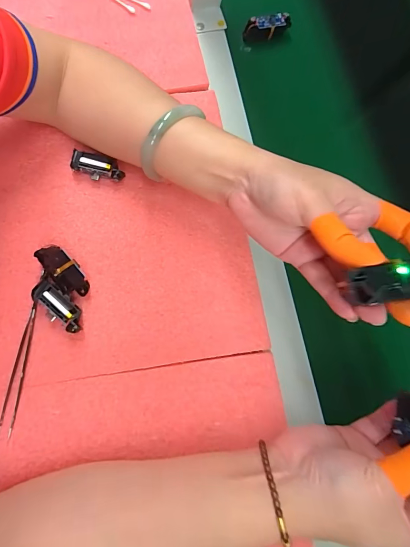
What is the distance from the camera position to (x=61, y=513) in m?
0.237

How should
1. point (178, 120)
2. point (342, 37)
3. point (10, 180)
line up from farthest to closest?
point (342, 37), point (10, 180), point (178, 120)

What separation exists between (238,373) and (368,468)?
0.103 m

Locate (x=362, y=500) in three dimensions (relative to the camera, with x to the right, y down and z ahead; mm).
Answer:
(86, 125, 241)

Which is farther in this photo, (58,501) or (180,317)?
(180,317)

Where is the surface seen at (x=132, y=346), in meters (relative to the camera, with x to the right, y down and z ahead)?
(-0.068, 0.060, 0.300)

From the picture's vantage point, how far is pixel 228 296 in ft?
1.047

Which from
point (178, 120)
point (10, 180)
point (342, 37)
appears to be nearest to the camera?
point (178, 120)

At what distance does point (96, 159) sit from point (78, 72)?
81mm

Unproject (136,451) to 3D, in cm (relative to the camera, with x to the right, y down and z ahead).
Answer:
(-6.1, 13.9, 29.5)

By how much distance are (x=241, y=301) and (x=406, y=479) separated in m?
0.147

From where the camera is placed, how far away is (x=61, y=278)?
0.272 metres

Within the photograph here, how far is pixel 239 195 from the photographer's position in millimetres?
240

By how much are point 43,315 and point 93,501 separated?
13.7 cm

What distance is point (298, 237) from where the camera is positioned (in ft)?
0.812

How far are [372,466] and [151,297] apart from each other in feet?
0.604

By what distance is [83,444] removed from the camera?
288mm

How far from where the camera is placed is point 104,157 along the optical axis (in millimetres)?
288

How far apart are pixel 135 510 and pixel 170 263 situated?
177mm

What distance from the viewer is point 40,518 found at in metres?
0.234

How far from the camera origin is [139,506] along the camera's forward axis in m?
0.246

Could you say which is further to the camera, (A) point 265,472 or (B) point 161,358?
(B) point 161,358

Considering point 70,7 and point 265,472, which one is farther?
point 70,7
